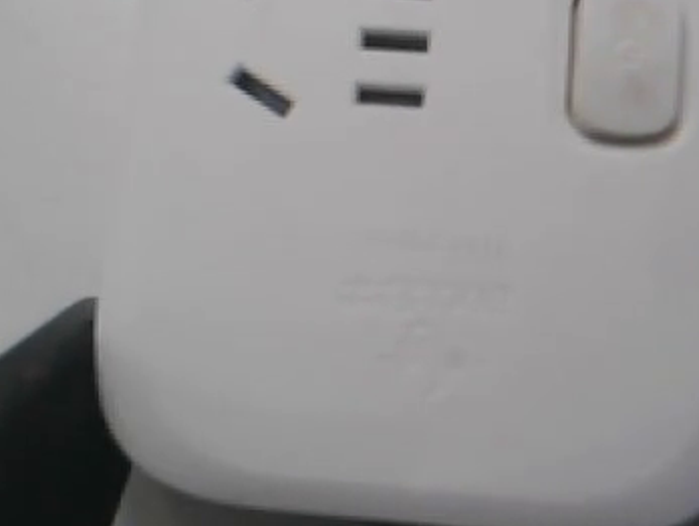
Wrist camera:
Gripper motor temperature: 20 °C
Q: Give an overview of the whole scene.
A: A white plastic device with rounded corners fills most of the view, with dark slots near the top and a rounded button or switch at the upper right. Faint embossed markings can be seen on its surface below the slots. A pale surface lies behind it, and a dark object shows at the lower left.
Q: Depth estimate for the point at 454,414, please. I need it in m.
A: 0.100 m
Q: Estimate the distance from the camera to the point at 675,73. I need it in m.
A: 0.101 m
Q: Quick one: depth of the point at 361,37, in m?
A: 0.105 m
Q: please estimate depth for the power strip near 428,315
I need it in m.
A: 0.101 m
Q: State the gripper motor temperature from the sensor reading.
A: The gripper motor temperature is 20 °C.
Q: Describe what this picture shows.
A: A blurry close-up shows a white plastic device with dark slots like those of a power outlet and a raised, rounded button or switch.
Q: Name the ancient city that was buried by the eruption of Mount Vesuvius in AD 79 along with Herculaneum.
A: Pompeii was buried along with Herculaneum.
